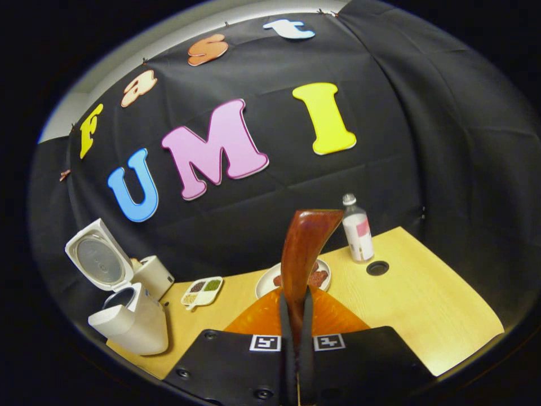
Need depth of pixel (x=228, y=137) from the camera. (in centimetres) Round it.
55 centimetres
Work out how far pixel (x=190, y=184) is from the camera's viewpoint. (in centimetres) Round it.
61 centimetres
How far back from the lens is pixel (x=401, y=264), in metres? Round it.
0.30 metres
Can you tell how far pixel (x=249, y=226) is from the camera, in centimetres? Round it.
63 centimetres
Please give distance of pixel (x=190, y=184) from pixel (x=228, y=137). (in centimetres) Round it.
23 centimetres
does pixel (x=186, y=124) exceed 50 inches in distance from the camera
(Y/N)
N
